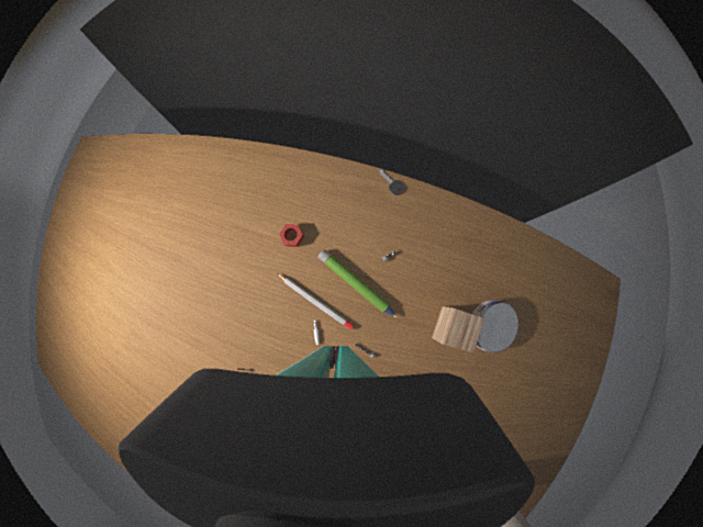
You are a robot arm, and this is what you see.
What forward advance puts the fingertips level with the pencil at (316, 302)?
About 20.2 centimeters.
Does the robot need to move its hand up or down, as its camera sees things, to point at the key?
Up in the wrist-cam view.
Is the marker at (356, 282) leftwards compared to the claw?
no
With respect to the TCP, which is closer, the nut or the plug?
The nearer one: the plug.
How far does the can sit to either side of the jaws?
23.3 centimeters to the right to line up with the can.
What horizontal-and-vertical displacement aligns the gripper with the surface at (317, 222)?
You'd go 4.7 centimeters to the left and 9.2 centimeters up.
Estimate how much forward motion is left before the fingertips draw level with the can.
Looks like 17.2 centimeters.
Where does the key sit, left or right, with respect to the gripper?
For the key, it's right.
